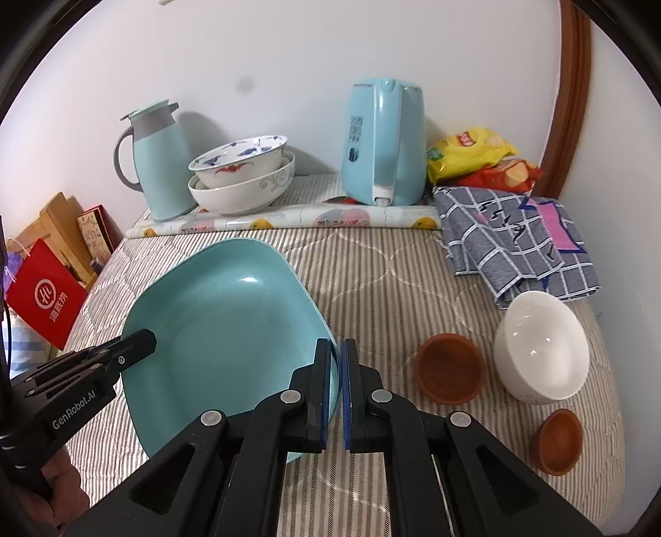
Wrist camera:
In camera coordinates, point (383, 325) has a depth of 26.8 cm.
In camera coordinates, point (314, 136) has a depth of 44.7 cm.
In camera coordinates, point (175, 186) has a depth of 39.4 cm.
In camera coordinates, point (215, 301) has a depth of 15.6 cm.
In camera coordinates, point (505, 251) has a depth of 24.9 cm.
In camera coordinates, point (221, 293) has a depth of 15.8 cm.
